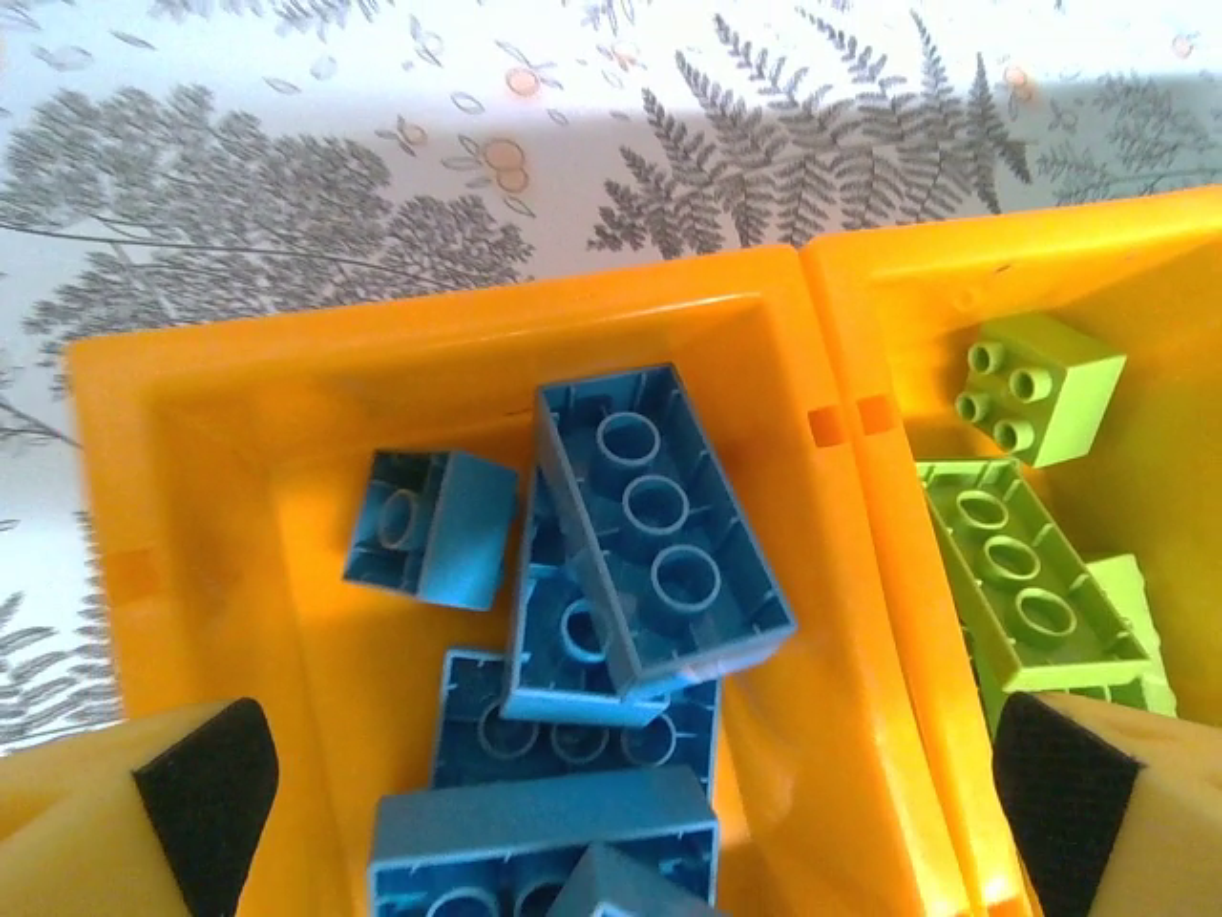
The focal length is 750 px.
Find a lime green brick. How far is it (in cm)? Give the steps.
Pixel: (1041, 381)
Opposite edges: (1003, 450), (1067, 326)
Size in the image = sqrt((1067 - 1003)^2 + (450 - 326)^2) = 140 px
True size ≈ 3.6 cm
Depth = focal length * true size / size in the image = 750 * 3.6 / 140 = 19.3 cm
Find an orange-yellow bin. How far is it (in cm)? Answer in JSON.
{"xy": [231, 434], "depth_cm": 14.5}
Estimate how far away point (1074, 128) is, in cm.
25.9
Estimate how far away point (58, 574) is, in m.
0.169
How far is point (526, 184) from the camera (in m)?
0.209
